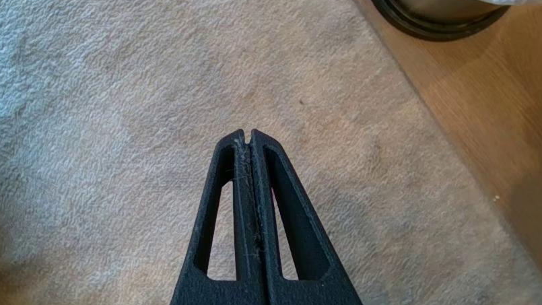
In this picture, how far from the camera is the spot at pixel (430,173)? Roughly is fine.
676 mm
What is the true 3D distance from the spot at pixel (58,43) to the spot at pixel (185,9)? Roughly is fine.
189 mm
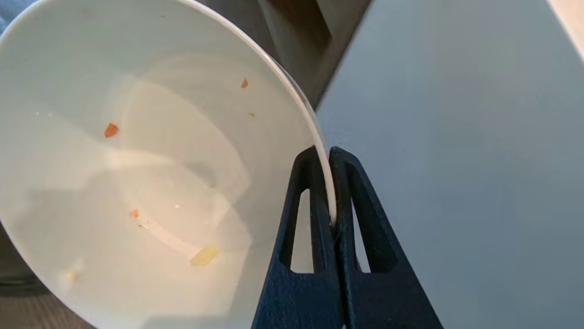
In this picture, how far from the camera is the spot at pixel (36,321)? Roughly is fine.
436 mm
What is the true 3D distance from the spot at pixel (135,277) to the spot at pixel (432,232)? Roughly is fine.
188 mm
